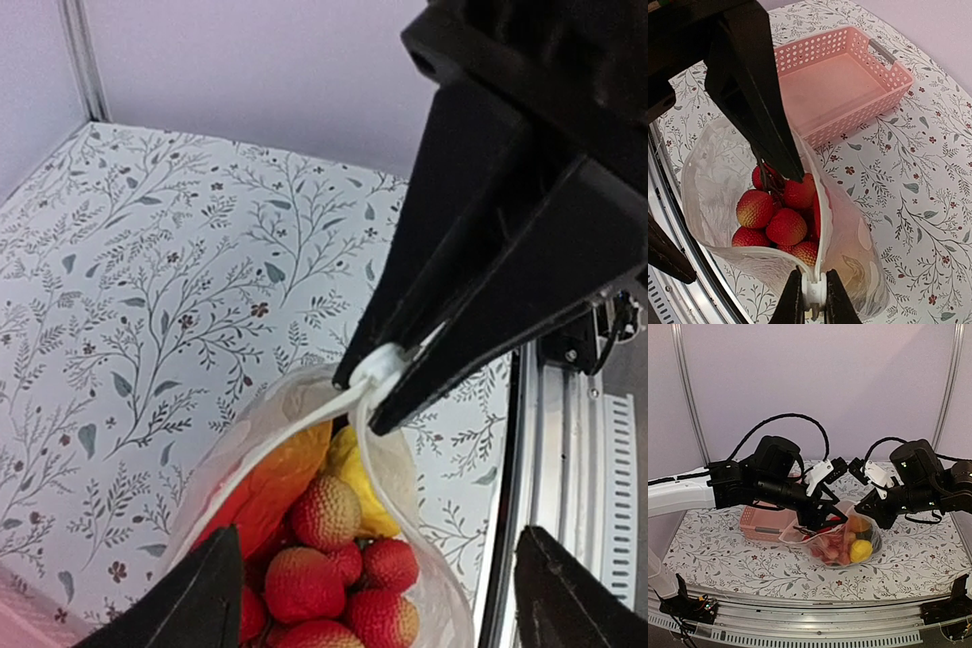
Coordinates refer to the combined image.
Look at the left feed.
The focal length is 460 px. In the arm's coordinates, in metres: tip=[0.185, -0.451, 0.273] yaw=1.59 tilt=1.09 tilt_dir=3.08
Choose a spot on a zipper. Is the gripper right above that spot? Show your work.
Zipper: pixel (381, 366)
Going straight down, the gripper lands at: (342, 582)
Offset right in the picture ≈ -0.001 m
Offset up in the picture ≈ 0.040 m
Picture right, in the arm's axes = (cos(yaw), sin(yaw)) = (cos(1.59), sin(1.59)) = (-0.019, 1.000)
Picture up, in the arm's axes = (-sin(yaw), cos(yaw)) = (-1.000, -0.019)
Move = offset right × picture right + offset up × picture up = -0.001 × (-0.019, 1.000) + 0.040 × (-1.000, -0.019) = (-0.040, -0.002) m
Target = tip + move = (0.185, -0.451) + (-0.040, -0.002) = (0.145, -0.453) m
Distance to move = √((-0.040)² + (-0.002)²) = 0.040 m
Lined up (within 0.02 m)? 0.040 ≥ 0.02, so no
